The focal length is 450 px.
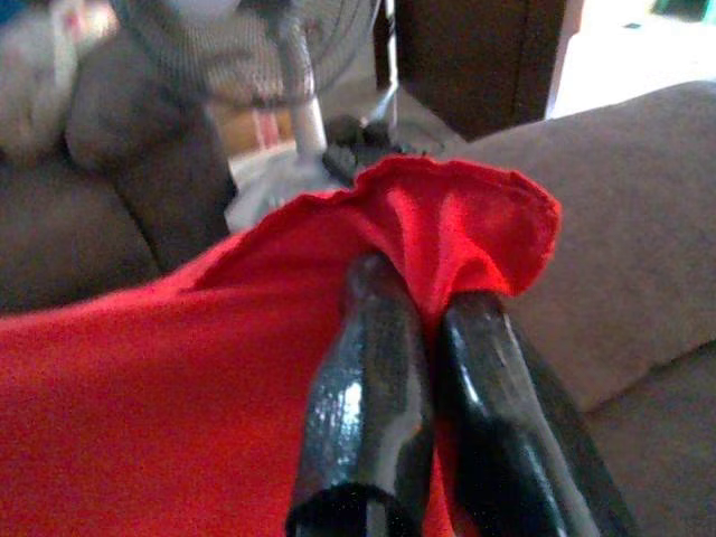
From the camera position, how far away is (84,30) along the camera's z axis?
3.270 feet

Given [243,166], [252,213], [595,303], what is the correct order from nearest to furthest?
[595,303], [252,213], [243,166]

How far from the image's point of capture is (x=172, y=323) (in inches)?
3.90

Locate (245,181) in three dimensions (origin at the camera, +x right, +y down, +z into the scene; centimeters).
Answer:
(-22.4, -16.0, 89.5)

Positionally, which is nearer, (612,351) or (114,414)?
(114,414)

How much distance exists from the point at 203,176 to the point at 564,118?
2.290 ft

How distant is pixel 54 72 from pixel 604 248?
3.070 feet

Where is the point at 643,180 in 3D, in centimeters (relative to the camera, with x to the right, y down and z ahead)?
(25.6, -7.3, 40.2)

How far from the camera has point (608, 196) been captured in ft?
1.279

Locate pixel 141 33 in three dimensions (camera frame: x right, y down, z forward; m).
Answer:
(-0.280, -0.296, 0.578)

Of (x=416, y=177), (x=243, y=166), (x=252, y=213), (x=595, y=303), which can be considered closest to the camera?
(x=416, y=177)

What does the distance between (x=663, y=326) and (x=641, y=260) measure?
5.9 centimetres

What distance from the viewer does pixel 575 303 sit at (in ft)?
1.158

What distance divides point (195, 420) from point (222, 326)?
0.021 m

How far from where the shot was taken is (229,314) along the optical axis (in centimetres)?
10.3

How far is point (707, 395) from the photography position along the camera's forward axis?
0.374 m

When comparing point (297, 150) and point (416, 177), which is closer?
point (416, 177)

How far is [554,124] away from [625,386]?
0.264m

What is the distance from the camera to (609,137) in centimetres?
43.5

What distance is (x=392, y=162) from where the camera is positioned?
0.291 feet

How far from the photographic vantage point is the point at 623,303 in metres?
0.362

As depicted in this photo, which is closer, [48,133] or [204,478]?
[204,478]

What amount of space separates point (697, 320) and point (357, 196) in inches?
16.45
